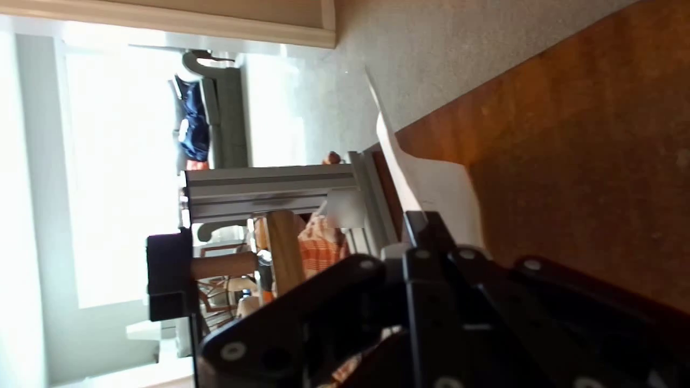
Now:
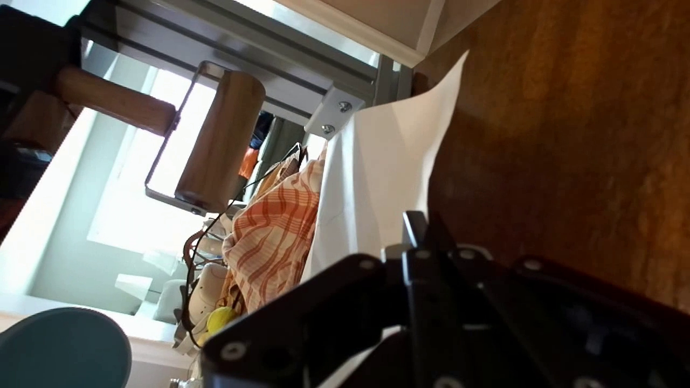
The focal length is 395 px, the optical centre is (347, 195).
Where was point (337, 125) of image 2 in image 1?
[338, 206]
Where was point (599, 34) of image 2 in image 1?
[477, 168]
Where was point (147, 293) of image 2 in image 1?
[161, 332]
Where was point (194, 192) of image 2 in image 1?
hidden
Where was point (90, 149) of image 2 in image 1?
[42, 223]
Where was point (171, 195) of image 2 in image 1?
hidden
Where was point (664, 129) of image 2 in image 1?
[514, 227]
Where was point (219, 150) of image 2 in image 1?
[291, 267]
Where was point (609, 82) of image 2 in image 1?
[488, 197]
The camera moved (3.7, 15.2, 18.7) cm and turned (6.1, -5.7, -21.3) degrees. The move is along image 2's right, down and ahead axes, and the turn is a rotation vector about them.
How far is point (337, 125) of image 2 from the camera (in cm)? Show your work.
In image 1: (338, 206)
Lens distortion: small
Without the rotation = (338, 206) rotated by (-6.1, 5.7, 21.3) degrees = (365, 251)
Parallax in y = 251 - 125 = 126 px
Pixels from centre = 251 - 195 = 56 px
Depth = (focal length * move down - pixels from centre * move ahead) / parallax = (395 * 15.2 - 56 * 18.7) / 126 = (6004 - 1047.2) / 126 = 4956.8 / 126 = 39.3 cm
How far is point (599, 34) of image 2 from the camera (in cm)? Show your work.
In image 1: (477, 168)
Lens distortion: small
Without the rotation = (477, 168) rotated by (-6.1, 5.7, 21.3) degrees = (515, 268)
Parallax in y = 268 - 34 = 234 px
Pixels from centre = 268 - 195 = 73 px
Depth = (focal length * move down - pixels from centre * move ahead) / parallax = (395 * 15.2 - 73 * 18.7) / 234 = (6004 - 1365.1) / 234 = 4638.9 / 234 = 19.8 cm
